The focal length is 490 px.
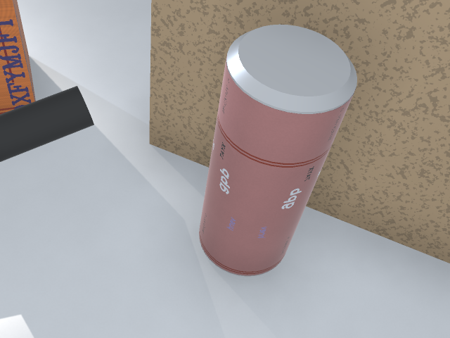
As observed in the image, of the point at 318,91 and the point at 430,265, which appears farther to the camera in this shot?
the point at 430,265

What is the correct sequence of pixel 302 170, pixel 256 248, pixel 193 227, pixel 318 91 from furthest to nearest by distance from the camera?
pixel 193 227
pixel 256 248
pixel 302 170
pixel 318 91

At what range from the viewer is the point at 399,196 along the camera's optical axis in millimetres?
282

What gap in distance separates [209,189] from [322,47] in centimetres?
8.9

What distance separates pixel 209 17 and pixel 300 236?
0.140m

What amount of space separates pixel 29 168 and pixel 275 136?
18.5 cm

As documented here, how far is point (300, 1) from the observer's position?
22.3 cm

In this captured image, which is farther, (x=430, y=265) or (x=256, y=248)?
(x=430, y=265)

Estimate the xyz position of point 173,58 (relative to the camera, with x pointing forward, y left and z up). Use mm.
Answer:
(275, 29, 62)

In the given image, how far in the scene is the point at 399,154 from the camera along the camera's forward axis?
261mm

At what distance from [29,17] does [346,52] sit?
290mm

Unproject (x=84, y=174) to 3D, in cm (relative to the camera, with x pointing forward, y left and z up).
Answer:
(31.3, 8.9, -0.3)

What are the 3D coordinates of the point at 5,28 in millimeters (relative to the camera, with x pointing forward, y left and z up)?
(282, 125, 80)

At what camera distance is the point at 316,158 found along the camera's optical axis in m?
0.208

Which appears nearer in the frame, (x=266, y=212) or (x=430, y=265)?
(x=266, y=212)

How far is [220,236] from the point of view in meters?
0.256

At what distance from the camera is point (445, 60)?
21.6 cm

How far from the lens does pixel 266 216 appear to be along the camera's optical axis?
0.759ft

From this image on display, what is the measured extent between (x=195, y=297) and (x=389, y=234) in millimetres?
127

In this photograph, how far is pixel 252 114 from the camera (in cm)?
18.9

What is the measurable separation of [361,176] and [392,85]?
6.5 cm

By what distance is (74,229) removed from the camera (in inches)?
11.26

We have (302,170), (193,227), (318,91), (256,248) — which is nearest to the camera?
(318,91)
